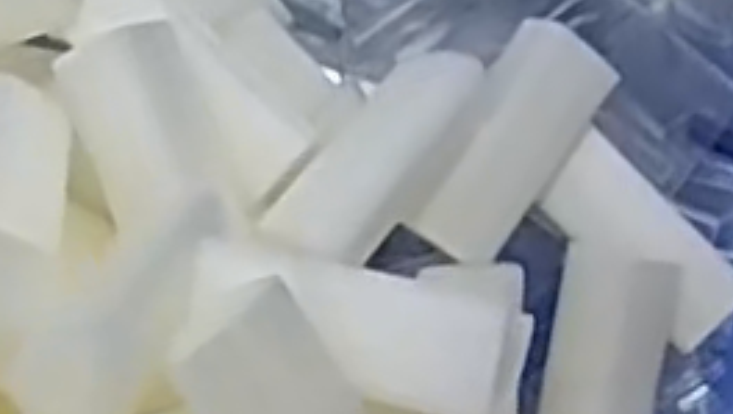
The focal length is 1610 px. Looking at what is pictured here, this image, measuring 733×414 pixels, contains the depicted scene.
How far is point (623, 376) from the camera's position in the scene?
0.292m

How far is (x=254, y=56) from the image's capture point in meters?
0.290

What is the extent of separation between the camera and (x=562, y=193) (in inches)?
11.70

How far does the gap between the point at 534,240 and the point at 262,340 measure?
9.3 cm

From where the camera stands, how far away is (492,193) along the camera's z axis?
29.2 cm

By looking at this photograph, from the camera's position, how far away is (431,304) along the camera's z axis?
22.7cm

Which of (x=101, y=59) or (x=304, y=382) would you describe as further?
(x=101, y=59)

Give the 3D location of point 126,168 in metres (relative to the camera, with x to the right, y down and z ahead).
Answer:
(-0.039, -0.006, 0.263)

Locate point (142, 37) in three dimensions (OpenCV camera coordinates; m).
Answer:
(-0.036, -0.028, 0.265)

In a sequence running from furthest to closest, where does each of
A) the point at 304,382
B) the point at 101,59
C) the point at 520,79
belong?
the point at 520,79 > the point at 101,59 > the point at 304,382

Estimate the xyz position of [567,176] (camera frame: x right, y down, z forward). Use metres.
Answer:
(0.037, -0.006, 0.297)

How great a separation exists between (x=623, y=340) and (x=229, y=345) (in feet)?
0.331

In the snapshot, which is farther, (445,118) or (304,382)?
(445,118)

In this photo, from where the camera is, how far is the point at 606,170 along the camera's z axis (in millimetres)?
298

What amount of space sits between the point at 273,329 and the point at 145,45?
6.7 cm

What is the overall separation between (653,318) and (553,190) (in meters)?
0.030

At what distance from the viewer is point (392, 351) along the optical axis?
22.6cm

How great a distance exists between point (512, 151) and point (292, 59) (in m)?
0.043

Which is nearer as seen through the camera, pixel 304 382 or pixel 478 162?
pixel 304 382

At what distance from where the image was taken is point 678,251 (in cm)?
29.3

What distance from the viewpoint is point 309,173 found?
0.897 feet

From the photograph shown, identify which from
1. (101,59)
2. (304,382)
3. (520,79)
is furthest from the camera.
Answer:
(520,79)

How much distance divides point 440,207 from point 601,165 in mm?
33
